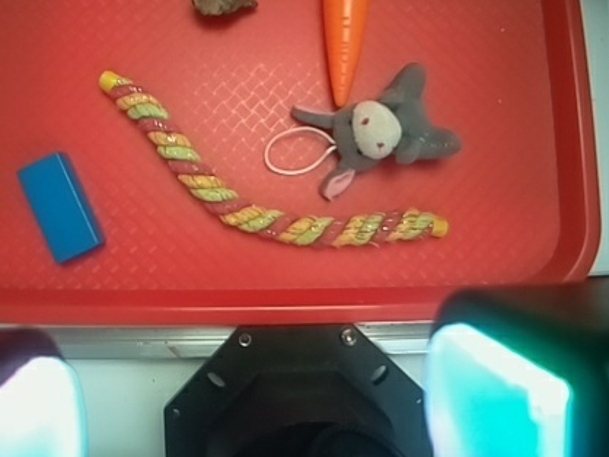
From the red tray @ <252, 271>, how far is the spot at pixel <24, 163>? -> 15.5 centimeters
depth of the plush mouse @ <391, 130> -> 26.0 centimeters
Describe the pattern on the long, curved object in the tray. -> It has twisted, spiraling stripes in reddish, orange-yellow and light green.
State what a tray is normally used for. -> A tray is normally used for holding or carrying a number of items together.
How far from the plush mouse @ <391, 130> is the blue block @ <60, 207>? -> 19.4 centimeters
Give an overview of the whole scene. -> A red tray holds a multicolored twisted rope-like item, a blue block, a gray plush animal with a pale loop, an orange carrot-shaped object and a brownish lump at the top edge. Black gripper hardware is visible at the bottom of the view, with a bright cyan-green glow on the right side.
